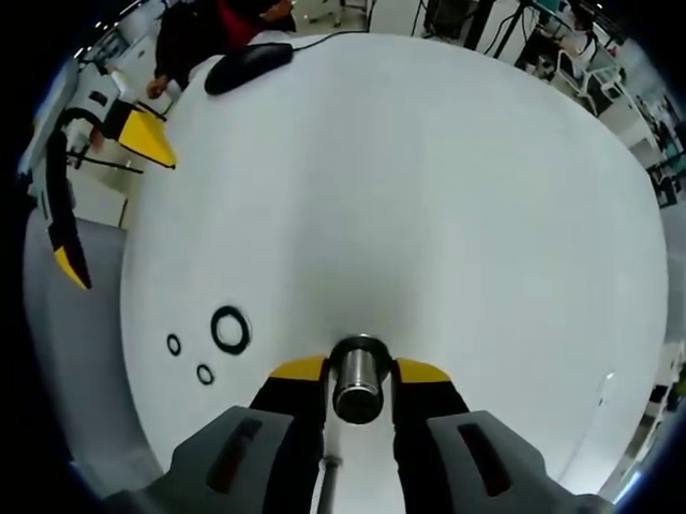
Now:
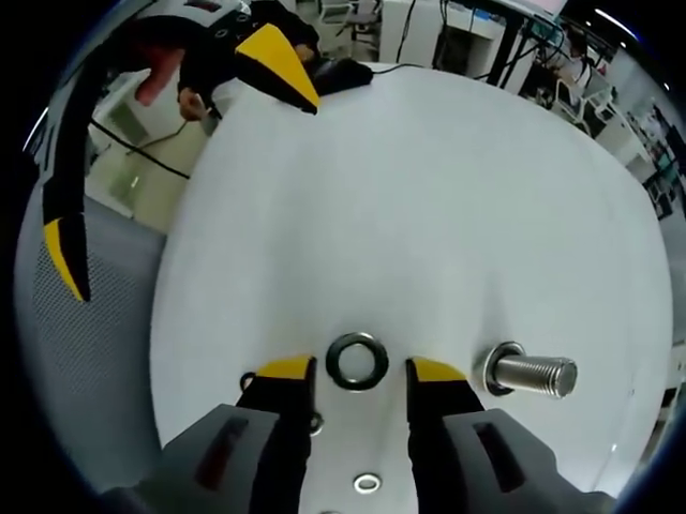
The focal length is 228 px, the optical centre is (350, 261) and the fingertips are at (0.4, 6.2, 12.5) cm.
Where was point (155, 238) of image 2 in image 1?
[120, 232]
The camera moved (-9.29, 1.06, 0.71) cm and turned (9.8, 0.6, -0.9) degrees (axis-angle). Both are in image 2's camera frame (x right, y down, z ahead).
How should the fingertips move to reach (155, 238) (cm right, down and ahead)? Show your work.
Match in image 1: (120, 232)
Lens distortion: too large to triangulate
Estimated depth ≈ 14.8 cm
Right of the camera ≈ -17.5 cm
Down from the camera ≈ -2.1 cm
From the fingertips = (right, down, depth) - fingertips = (-17.5, -2.1, 14.8) - (0.4, 6.2, 12.5) = (-17.9, -8.3, 2.3) cm
Between the fingers? no
